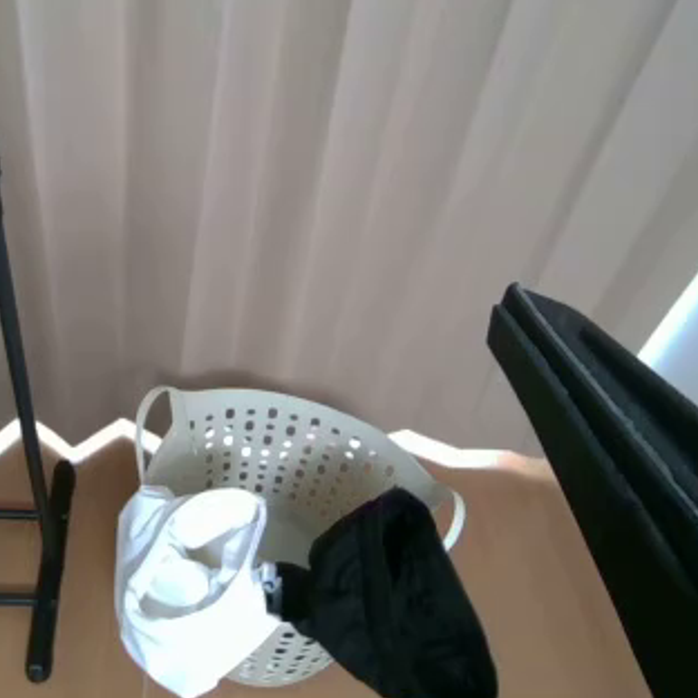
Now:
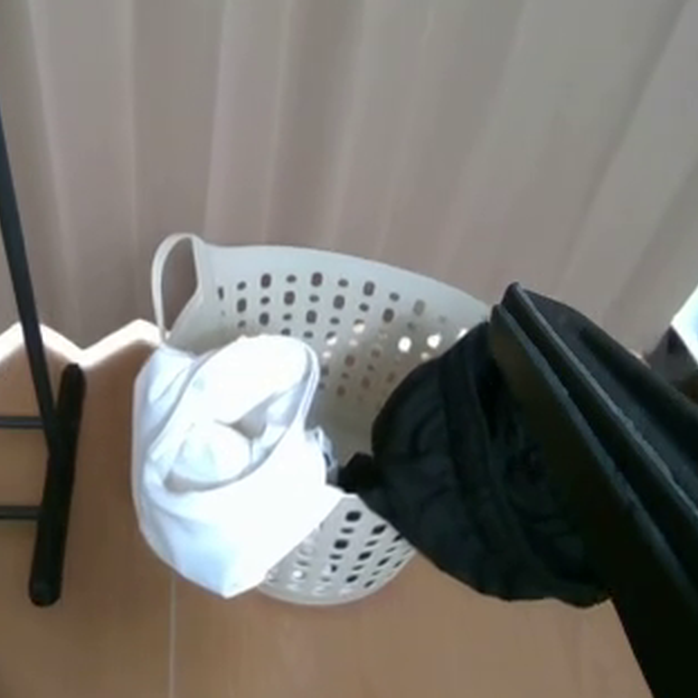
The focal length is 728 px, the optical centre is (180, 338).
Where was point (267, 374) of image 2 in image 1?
[225, 519]
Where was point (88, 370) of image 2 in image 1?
[77, 465]
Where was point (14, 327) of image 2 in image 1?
[12, 422]
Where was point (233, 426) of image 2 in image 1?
[197, 555]
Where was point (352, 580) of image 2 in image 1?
[291, 672]
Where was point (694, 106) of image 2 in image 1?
[582, 282]
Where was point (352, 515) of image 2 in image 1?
[287, 635]
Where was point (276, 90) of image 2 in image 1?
[242, 260]
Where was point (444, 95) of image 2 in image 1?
[379, 269]
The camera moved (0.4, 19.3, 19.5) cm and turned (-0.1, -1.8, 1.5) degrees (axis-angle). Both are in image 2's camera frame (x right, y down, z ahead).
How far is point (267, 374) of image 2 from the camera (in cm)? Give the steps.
Match in image 1: (225, 519)
Lens distortion: small
Without the rotation = (225, 519) rotated by (0.1, 1.8, -1.5) degrees = (253, 517)
Parallax in y = 517 − 374 = 143 px
Pixels from centre = 517 − 338 = 179 px
Depth = (focal length × move down − pixels from centre × move ahead) / parallax = (728 × 19.3 − 179 × 19.5) / 143 = (14050.4 − 3490.5) / 143 = 10559.9 / 143 = 73.8 cm
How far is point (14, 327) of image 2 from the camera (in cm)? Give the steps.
Match in image 1: (12, 422)
Lens distortion: small
Without the rotation = (12, 422) rotated by (0.1, 1.8, -1.5) degrees = (38, 424)
Parallax in y = 424 − 327 = 97 px
Pixels from centre = 424 − 338 = 86 px
Depth = (focal length × move down − pixels from centre × move ahead) / parallax = (728 × 19.3 − 86 × 19.5) / 97 = (14050.4 − 1677) / 97 = 12373.4 / 97 = 127.6 cm
